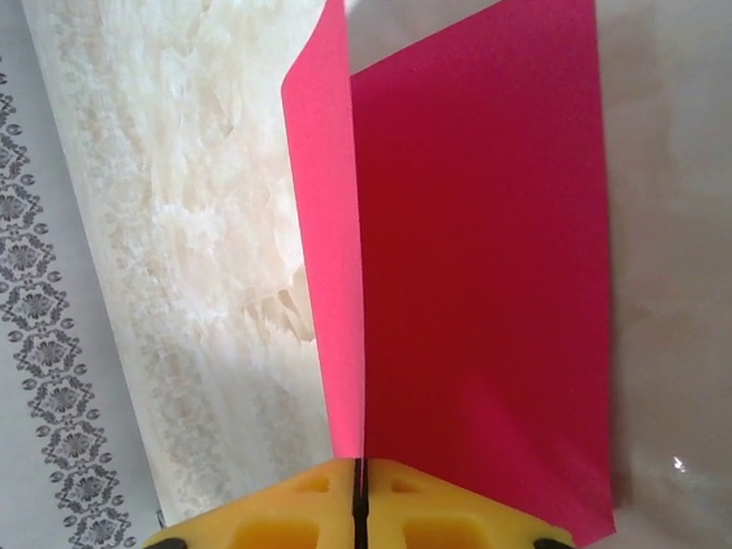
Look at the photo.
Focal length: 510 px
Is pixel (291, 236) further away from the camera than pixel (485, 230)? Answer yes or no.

yes

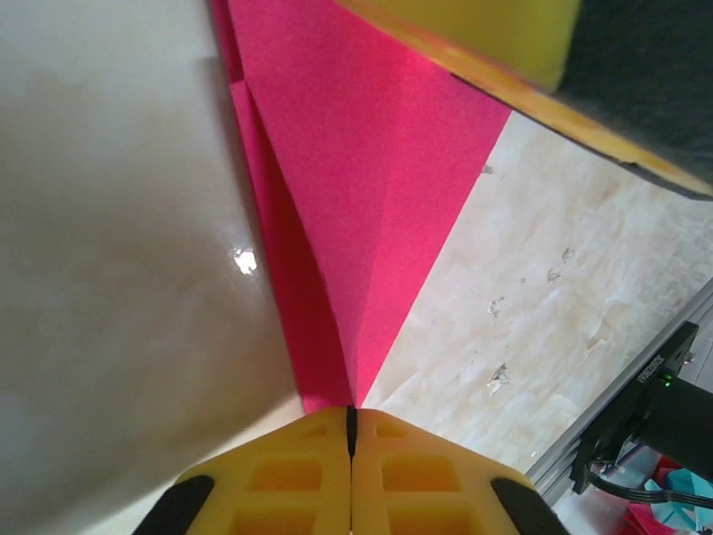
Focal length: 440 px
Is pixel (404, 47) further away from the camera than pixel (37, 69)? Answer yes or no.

yes

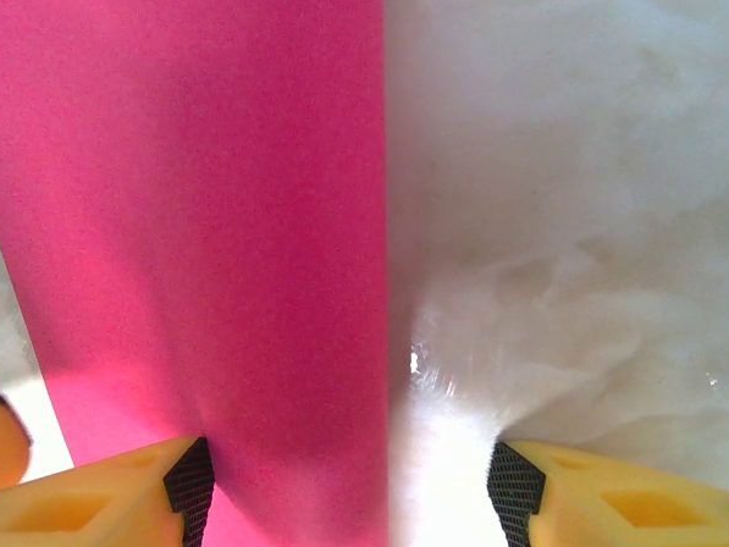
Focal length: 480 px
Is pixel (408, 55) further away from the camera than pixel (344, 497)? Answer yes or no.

no

